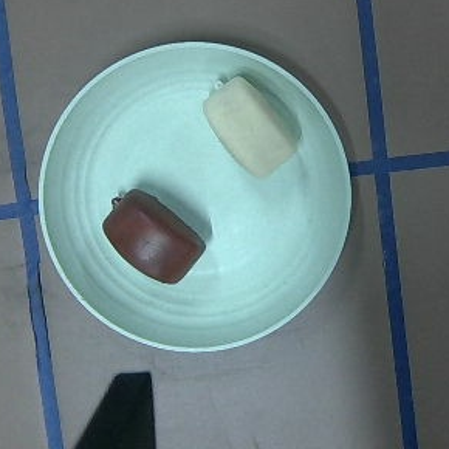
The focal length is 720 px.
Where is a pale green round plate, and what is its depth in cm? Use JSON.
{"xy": [133, 130], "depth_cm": 48.3}
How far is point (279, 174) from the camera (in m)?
0.49
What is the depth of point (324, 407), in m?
0.50
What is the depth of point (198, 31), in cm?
48.4
